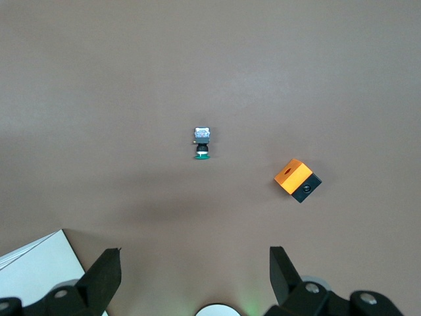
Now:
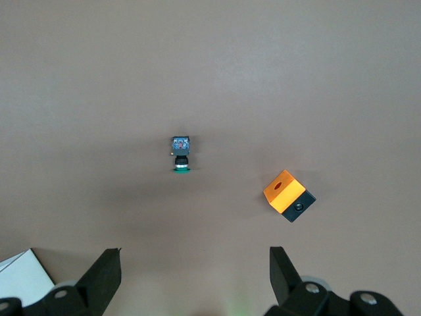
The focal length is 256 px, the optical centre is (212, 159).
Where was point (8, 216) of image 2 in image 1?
[44, 199]
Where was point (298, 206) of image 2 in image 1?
[306, 188]
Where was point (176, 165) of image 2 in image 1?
[198, 152]
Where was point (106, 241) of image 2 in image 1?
[130, 224]
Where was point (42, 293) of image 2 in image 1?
[71, 270]
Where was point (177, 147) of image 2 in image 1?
[199, 135]
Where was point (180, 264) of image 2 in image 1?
[197, 247]
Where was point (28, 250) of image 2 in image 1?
[59, 231]
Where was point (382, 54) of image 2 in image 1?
[376, 59]
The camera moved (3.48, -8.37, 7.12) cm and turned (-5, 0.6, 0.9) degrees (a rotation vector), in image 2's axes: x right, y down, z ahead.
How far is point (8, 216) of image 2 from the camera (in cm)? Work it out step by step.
Match in image 1: (44, 199)
Lens distortion: small
With the camera's turn undone = (44, 199) rotated by (5, -0.6, -0.9) degrees = (42, 179)
Shift in y = 179 - 216 = -37 px
Pixels from centre = 179 - 159 = 20 px
Depth = (focal length × move down - pixels from centre × move ahead) / shift = (256 × (-8.37) - 20 × 7.12) / (-37) = (-2142.72 - 142.4) / (-37) = -2285.12 / (-37) = 61.8 cm
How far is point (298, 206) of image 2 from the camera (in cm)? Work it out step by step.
Match in image 1: (306, 188)
Lens distortion: small
With the camera's turn undone = (306, 188) rotated by (5, -0.6, -0.9) degrees = (303, 164)
Shift in y = 164 - 206 = -42 px
Pixels from centre = 164 - 159 = 5 px
Depth = (focal length × move down - pixels from centre × move ahead) / shift = (256 × (-8.37) - 5 × 7.12) / (-42) = (-2142.72 - 35.6) / (-42) = -2178.32 / (-42) = 51.9 cm
